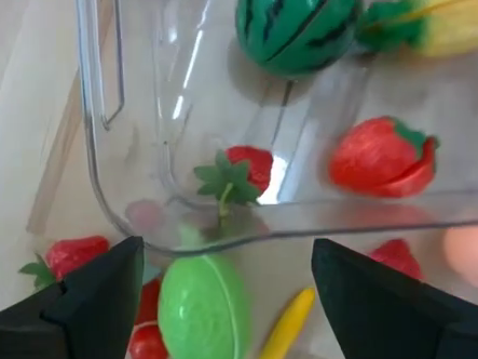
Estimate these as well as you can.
Prompt: gripper to the striped watermelon: go left or go right?
Response: Right.

Prompt: Could you say whether the lime green fruit or the yellow banana is closer to the end effector tips?
Response: The lime green fruit.

Prompt: With 0.03 m more along my pointing direction, would I still be short of the striped watermelon?
Response: Yep.

Prompt: To center the gripper's aim on the striped watermelon, which vertical direction in the camera picture?
Response: Up.

